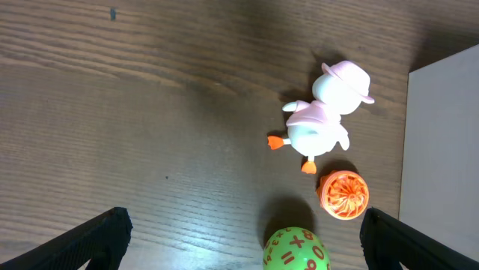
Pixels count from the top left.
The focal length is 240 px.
Q: Up or down: where is the small orange wheel in the image relative to the duck?
A: down
Q: What camera-frame translation would place the duck @ x=316, y=130 exactly where the green ball @ x=295, y=250 is (left/right, up/down, forward/back)? Answer in m.
A: 0.024 m to the left, then 0.108 m down, then 0.014 m back
Q: In terms of width, is the small orange wheel smaller than 0.03 m?
A: nope
